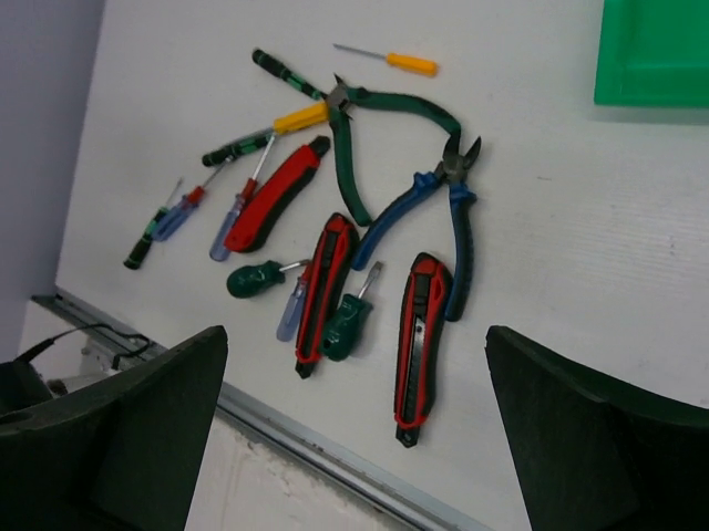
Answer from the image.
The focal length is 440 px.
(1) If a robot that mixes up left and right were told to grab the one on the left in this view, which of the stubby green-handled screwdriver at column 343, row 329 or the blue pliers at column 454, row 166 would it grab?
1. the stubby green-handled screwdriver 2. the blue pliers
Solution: 2
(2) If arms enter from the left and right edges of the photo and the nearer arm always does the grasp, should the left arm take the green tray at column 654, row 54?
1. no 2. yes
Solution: 1
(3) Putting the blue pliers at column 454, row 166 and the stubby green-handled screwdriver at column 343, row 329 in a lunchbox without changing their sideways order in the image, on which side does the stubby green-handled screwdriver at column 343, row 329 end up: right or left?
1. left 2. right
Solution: 1
